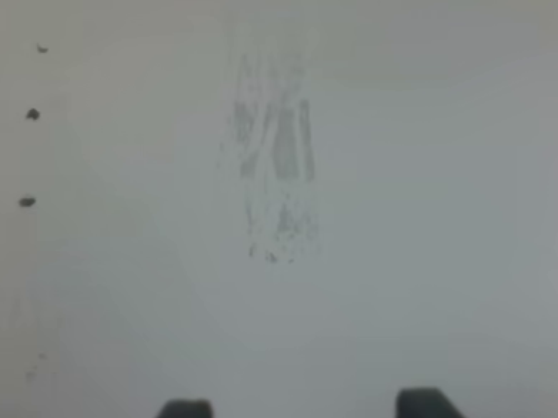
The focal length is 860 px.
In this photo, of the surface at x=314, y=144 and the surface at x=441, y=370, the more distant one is the surface at x=314, y=144.
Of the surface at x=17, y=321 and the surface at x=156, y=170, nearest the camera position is the surface at x=17, y=321.
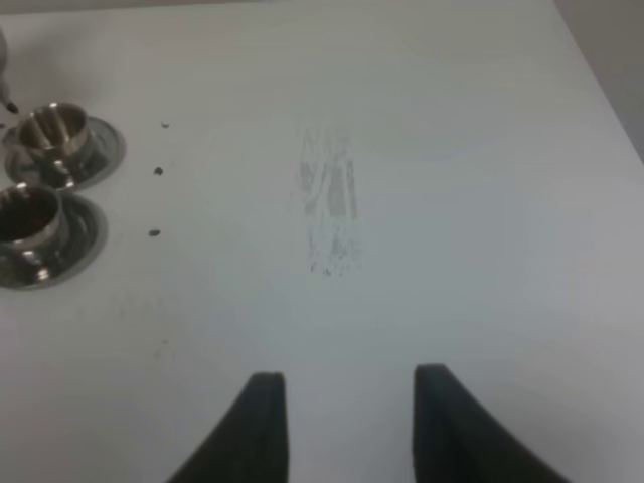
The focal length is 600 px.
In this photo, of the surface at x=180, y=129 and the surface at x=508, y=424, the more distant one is the surface at x=180, y=129.
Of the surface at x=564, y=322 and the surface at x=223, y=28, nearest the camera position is the surface at x=564, y=322.
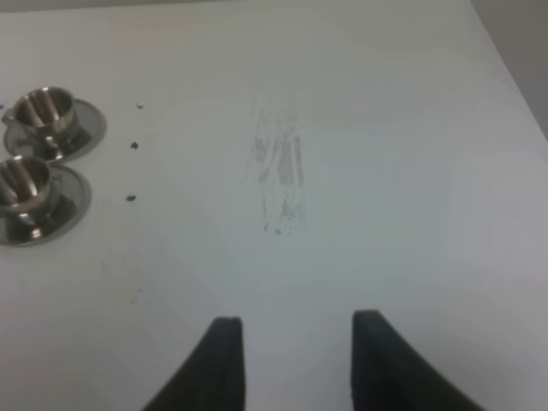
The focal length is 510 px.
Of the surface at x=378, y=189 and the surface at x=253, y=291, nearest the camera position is the surface at x=253, y=291.
